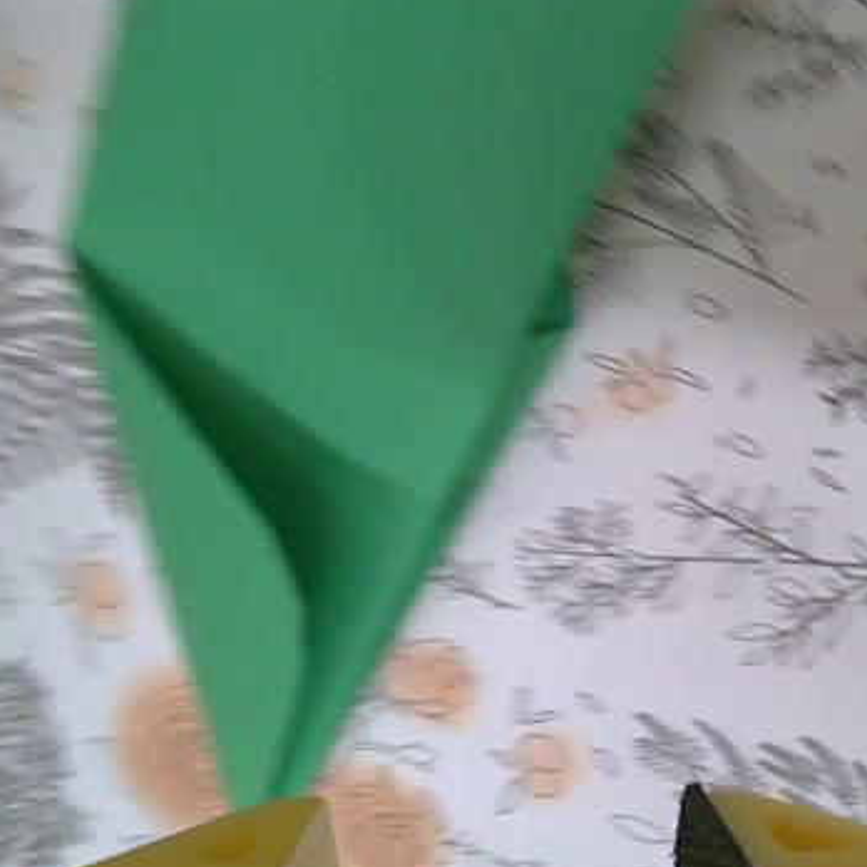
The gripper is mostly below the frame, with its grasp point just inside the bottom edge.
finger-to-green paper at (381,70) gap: 4.5 inches
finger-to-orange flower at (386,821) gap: 4.4 inches
